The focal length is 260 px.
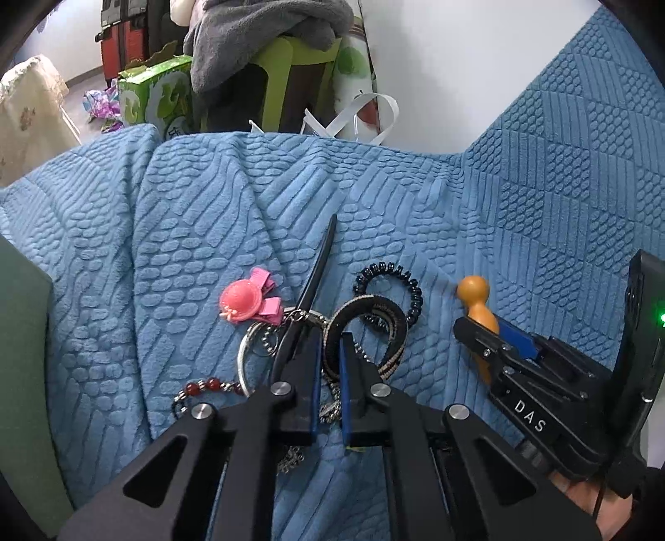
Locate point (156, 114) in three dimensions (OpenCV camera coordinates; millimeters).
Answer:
(-407, -378, 409)

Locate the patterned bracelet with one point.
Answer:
[366,329]

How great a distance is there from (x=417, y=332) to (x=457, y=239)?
0.120 m

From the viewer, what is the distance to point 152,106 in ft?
1.249

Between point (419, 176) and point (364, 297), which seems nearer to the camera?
point (364, 297)

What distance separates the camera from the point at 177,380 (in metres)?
0.111

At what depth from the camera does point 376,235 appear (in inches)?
7.73

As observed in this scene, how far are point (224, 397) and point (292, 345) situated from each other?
0.047 metres

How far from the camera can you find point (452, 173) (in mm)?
292

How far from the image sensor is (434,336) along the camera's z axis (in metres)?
0.175

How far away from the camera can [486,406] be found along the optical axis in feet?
0.536

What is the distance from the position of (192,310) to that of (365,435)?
0.114 metres

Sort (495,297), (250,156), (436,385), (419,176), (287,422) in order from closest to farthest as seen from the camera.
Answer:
(287,422), (436,385), (250,156), (495,297), (419,176)

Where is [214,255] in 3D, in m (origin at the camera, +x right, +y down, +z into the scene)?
(-0.072, -0.012, 0.148)

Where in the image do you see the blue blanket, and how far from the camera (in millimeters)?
(478, 217), 259 millimeters

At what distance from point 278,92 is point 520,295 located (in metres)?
0.530

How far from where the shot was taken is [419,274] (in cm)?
19.3

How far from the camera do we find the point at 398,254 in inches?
7.67

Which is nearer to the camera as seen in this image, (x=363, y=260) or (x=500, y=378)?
(x=500, y=378)
